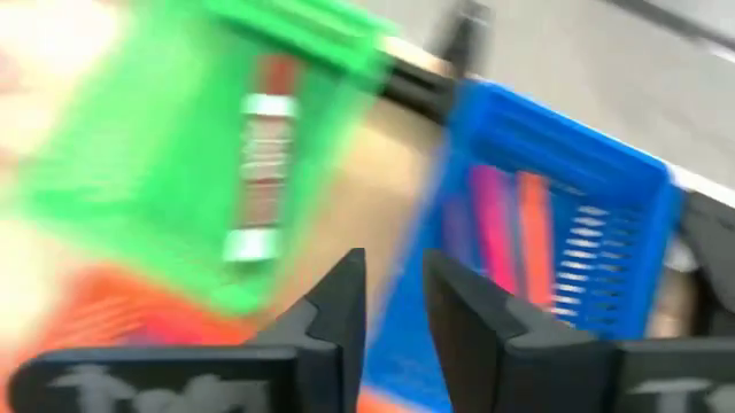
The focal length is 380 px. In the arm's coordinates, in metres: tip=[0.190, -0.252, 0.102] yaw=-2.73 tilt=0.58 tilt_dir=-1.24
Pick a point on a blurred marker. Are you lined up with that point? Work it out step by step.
Blurred marker: at (263, 172)
Going straight down, the gripper lands at: (374, 275)
Error right in the image ≈ -0.061 m
Error up in the image ≈ 0.054 m
Image right, in the arm's axes = (cos(yaw), sin(yaw)) = (cos(-2.73), sin(-2.73)) = (-0.916, -0.400)
Image up, in the arm's axes = (-sin(yaw), cos(yaw)) = (0.400, -0.916)
Move = error right × image right + error up × image up = -0.061 × (-0.916, -0.400) + 0.054 × (0.400, -0.916) = (0.077, -0.025) m
Target = tip + move = (0.190, -0.252) + (0.077, -0.025) = (0.267, -0.277) m
Distance to move = √(0.077² + (-0.025)²) = 0.081 m
Lined up (within 0.02 m)? 0.081 ≥ 0.02, so no
